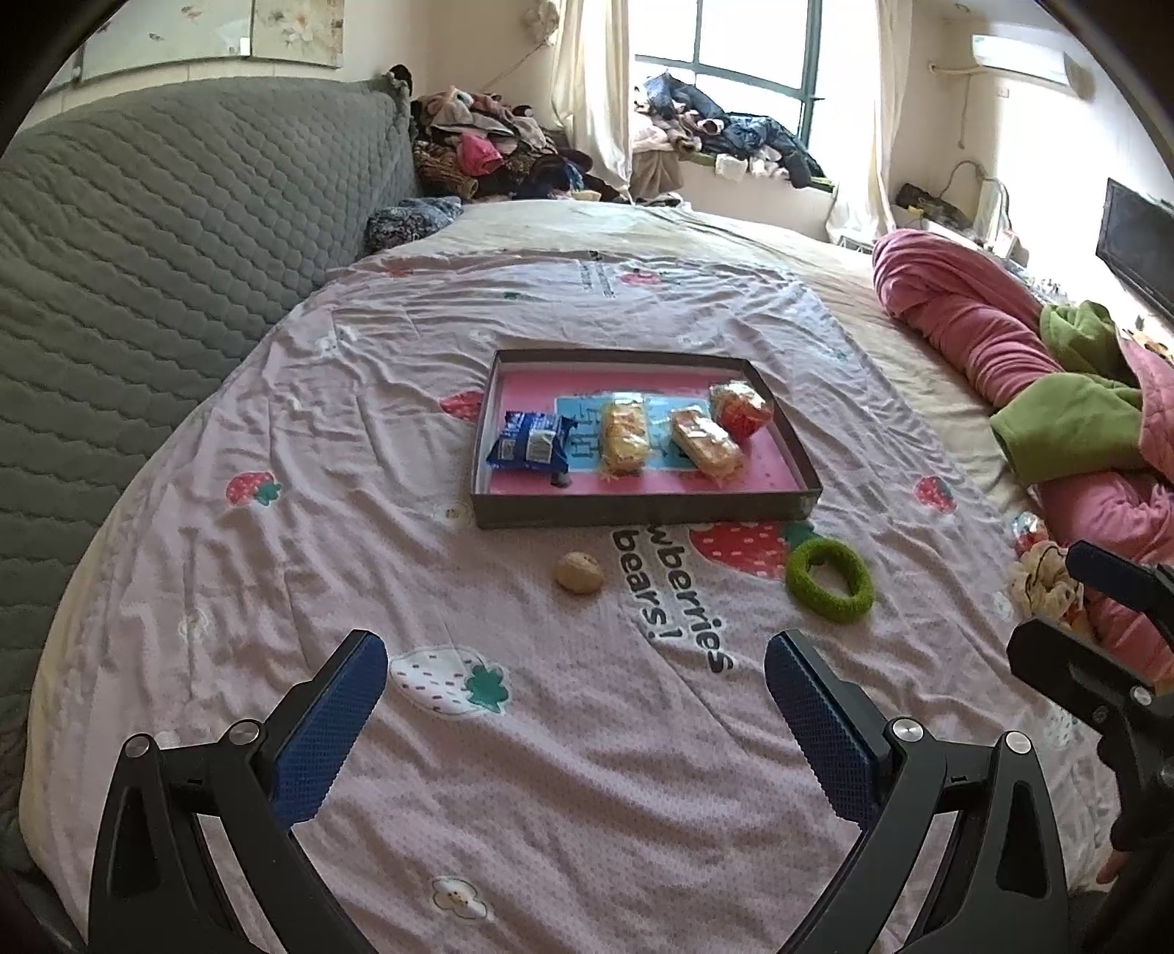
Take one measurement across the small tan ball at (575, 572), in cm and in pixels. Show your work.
Actual size ≈ 3.7 cm
Opposite edges: (556, 564), (603, 584)
Size in pixels = sqrt((603 - 556)^2 + (584 - 564)^2) = 51 px
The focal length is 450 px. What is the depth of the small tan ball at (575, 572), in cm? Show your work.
Depth = focal length * actual size / size in pixels = 450 * 3.7 / 51 = 32.6 cm
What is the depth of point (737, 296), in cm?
72.6
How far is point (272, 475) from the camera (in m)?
0.381
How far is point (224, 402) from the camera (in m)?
0.443
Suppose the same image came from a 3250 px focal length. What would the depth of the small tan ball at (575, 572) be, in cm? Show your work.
Depth = focal length * actual size / size in pixels = 3250 * 3.7 / 51 = 235.8 cm
